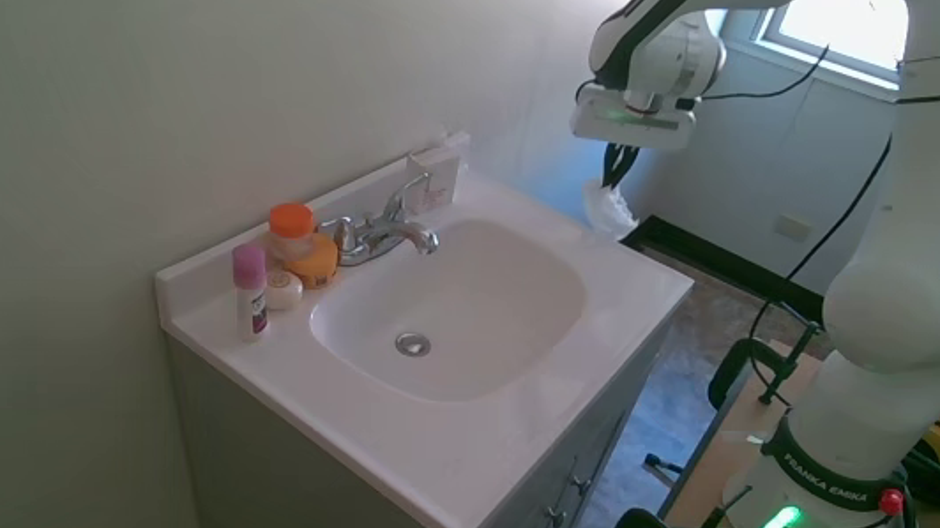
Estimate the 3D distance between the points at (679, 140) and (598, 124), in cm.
14.0
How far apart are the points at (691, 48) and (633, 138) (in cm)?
21.9
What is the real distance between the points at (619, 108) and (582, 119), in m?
0.059
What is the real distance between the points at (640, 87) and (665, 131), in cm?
19.3
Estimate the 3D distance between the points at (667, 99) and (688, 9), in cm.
26.6
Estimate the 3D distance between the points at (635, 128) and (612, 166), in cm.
7.9
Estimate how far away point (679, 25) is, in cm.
93.9
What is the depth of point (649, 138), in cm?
114.0
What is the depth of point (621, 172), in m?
1.193
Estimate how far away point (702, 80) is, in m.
0.951
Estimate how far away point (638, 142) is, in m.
1.145
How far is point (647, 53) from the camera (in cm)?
92.3
